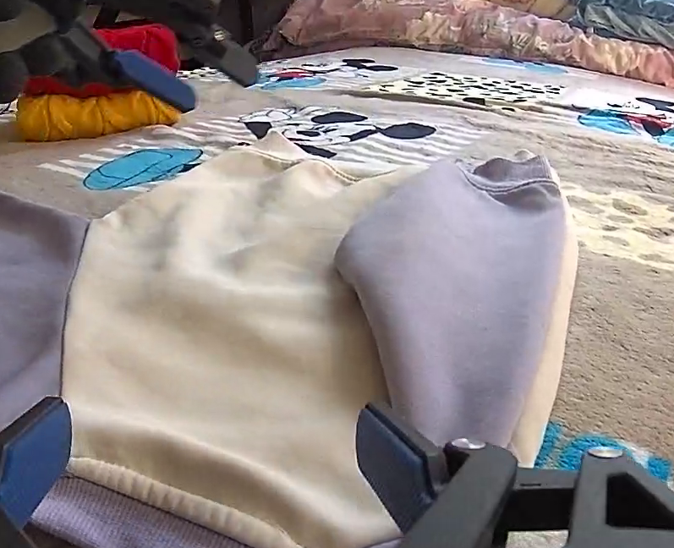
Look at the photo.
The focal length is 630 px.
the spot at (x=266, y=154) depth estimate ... 48.9 cm
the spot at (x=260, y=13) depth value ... 227.0 cm
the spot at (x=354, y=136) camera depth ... 61.5 cm
